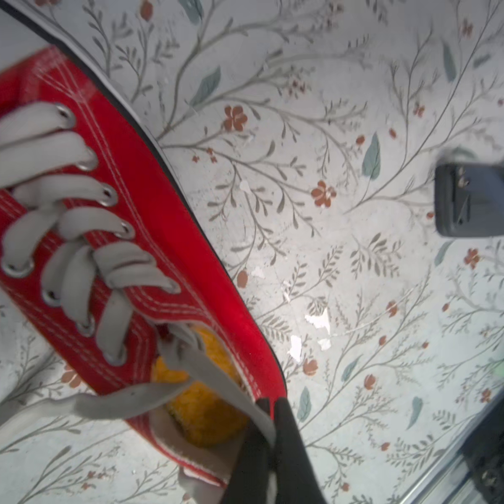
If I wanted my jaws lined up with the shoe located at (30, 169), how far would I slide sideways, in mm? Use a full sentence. The TCP must translate sideways to align with the shoe located at (30, 169), by 84 mm to the left.
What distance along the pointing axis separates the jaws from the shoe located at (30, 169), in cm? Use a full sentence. Looking down the gripper's axis, the fingertips are behind the shoe located at (30, 169) by 3.9 cm.
